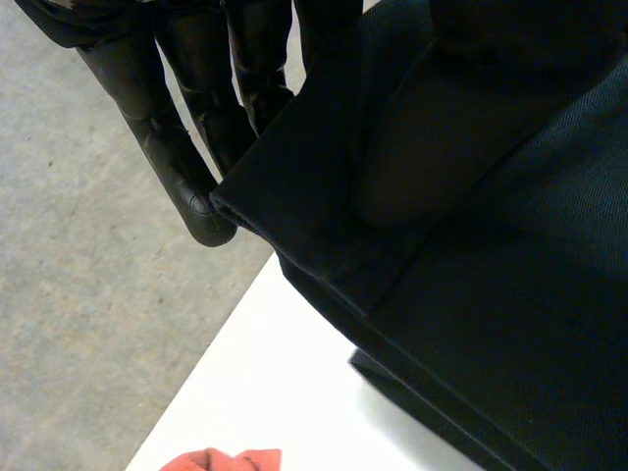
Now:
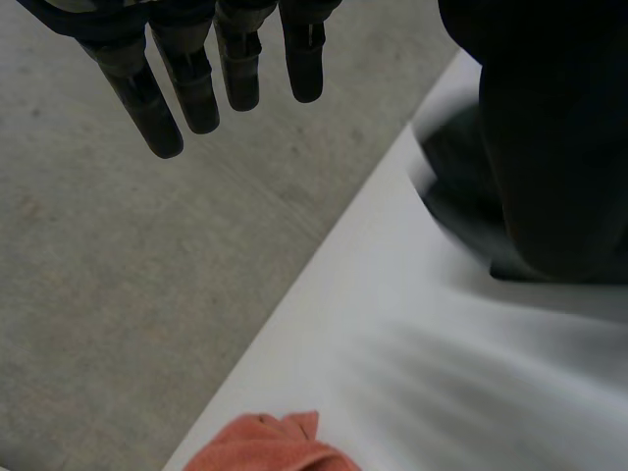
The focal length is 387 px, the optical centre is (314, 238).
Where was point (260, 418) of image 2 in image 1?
[208, 454]
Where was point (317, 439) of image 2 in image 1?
out of view
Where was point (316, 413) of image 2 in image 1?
[278, 451]
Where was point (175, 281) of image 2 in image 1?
[108, 276]
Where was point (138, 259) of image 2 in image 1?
[59, 251]
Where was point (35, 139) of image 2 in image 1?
out of view
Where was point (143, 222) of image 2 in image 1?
[63, 205]
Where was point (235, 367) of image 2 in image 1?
[188, 376]
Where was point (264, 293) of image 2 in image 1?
[221, 287]
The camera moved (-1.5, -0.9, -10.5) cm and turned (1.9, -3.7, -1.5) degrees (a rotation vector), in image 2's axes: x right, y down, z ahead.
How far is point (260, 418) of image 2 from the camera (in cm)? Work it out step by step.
Match in image 1: (208, 454)
Lens distortion: small
Without the rotation = (208, 454) rotated by (-1.9, 3.7, 1.5) degrees = (227, 465)
Parallax in y = 465 − 418 = 47 px
Pixels from centre = 465 − 238 = 227 px
Depth = (focal length × move down − pixels from centre × move ahead) ÷ parallax = (387 × (-0.9) − 227 × (-10.5)) ÷ 47 = (-348.3 − (-2383.5)) ÷ 47 = 2035.2 ÷ 47 = 43.3 cm
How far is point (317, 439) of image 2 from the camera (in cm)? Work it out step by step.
Match in image 1: out of view, so can't triangulate
Depth by eye ≈ 37.7 cm
